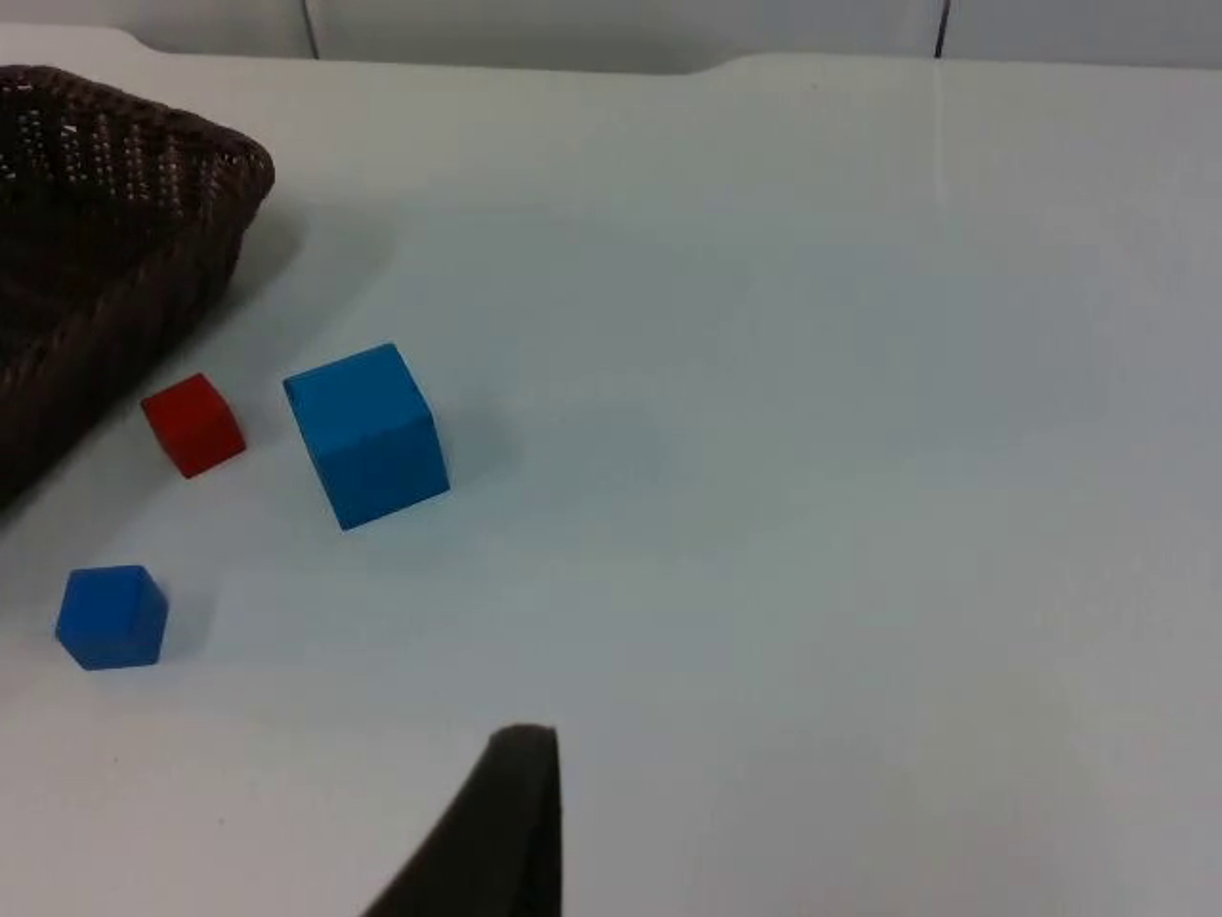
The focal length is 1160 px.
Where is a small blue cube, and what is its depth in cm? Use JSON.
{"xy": [111, 612], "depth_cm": 43.8}
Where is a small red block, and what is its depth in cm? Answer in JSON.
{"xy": [188, 415], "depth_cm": 50.2}
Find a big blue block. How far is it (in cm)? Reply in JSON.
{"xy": [363, 415], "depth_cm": 46.9}
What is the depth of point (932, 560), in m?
0.47
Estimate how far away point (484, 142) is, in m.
0.68
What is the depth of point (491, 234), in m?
0.62
